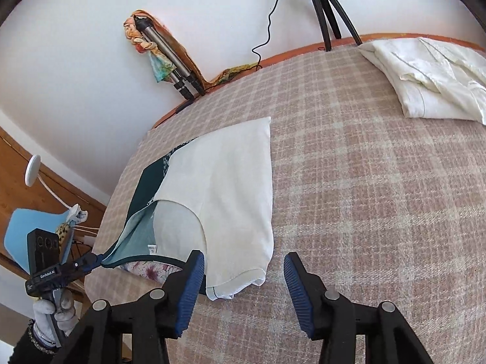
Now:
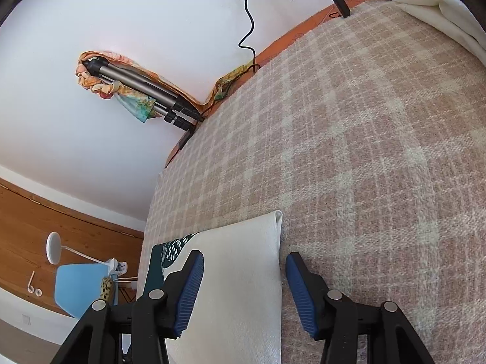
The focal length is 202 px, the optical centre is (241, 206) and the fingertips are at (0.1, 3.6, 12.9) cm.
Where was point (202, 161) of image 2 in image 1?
[197, 128]
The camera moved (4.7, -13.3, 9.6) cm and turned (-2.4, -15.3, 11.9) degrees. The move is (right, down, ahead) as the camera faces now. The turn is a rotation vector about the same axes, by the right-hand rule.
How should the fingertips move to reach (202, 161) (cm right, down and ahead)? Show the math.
Match in image 1: (197, 128)
Lens distortion: too large to triangulate
Depth by eye ≈ 30.9 cm
Right of the camera ≈ -6.3 cm
Down from the camera ≈ -7.1 cm
Offset = (right, down, depth) − fingertips = (-6.3, -7.1, 30.9) − (0.1, 3.6, 12.9) = (-6.4, -10.7, 18.0) cm
Between the fingers? no
